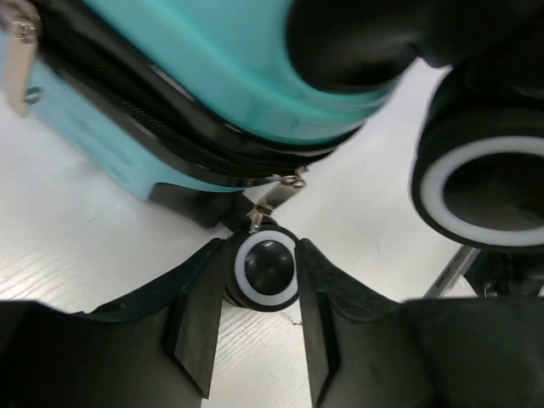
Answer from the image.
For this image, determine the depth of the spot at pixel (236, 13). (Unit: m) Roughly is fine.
roughly 0.08 m
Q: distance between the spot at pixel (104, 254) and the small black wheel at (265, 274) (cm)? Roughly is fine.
roughly 10 cm
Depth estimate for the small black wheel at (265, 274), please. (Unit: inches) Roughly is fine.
roughly 8 in
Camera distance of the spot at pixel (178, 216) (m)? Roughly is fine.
roughly 0.24 m
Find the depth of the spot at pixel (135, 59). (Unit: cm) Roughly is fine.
roughly 10 cm
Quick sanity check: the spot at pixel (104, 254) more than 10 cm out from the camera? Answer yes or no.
yes
